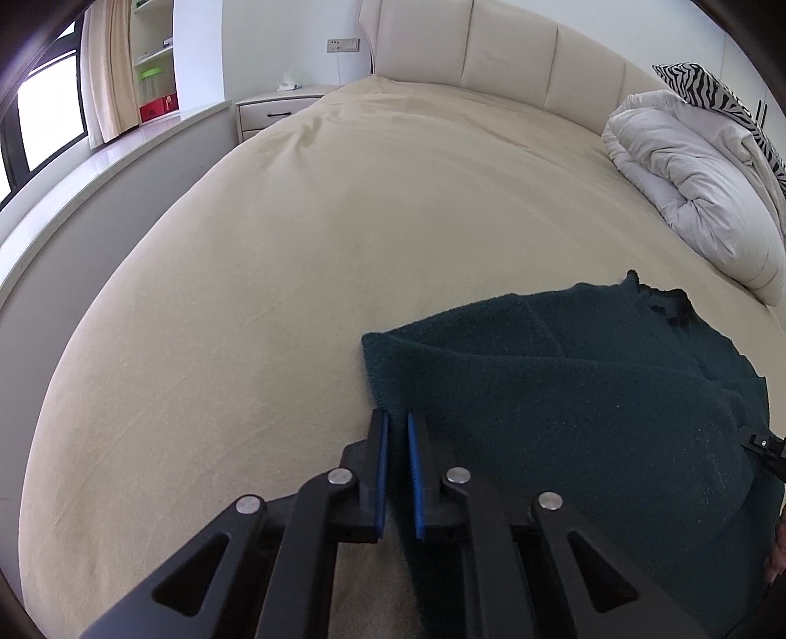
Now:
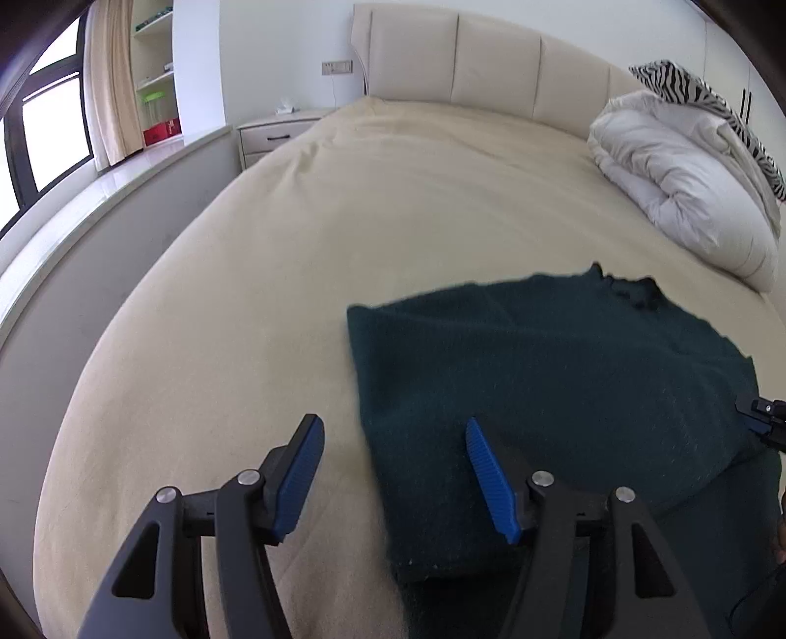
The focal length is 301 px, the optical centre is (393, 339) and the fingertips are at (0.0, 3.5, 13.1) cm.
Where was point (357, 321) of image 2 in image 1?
[376, 350]
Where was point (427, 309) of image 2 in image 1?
[460, 328]
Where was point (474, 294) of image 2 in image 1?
[516, 309]
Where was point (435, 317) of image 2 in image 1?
[472, 345]
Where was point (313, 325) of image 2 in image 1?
[318, 350]
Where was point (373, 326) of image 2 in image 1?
[397, 358]
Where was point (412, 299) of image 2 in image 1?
[442, 315]
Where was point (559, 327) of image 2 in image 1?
[607, 351]
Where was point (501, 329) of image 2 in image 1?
[548, 360]
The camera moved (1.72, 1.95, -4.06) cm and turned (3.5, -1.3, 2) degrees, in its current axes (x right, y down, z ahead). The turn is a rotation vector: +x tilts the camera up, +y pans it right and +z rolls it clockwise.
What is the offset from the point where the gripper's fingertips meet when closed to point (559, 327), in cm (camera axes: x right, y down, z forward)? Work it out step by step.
Same point in image 1: (607, 351)
Lens distortion: too large to triangulate
Estimated depth ≈ 18.6 cm
Right of the camera ≈ 11.5 cm
Down from the camera ≈ -0.9 cm
From the fingertips = (right, down, depth) - fingertips = (11.5, -0.9, 18.6) - (0.0, 3.5, 13.1) = (11.5, -4.4, 5.5) cm
Would closing now pinch that exact spot? no
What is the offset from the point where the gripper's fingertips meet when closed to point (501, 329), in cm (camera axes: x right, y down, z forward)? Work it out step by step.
Same point in image 1: (548, 360)
Lens distortion: too large to triangulate
Estimated depth ≈ 17.1 cm
Right of the camera ≈ 6.4 cm
Down from the camera ≈ -0.6 cm
From the fingertips = (right, down, depth) - fingertips = (6.4, -0.6, 17.1) - (0.0, 3.5, 13.1) = (6.4, -4.1, 4.0) cm
Would closing now pinch that exact spot? no
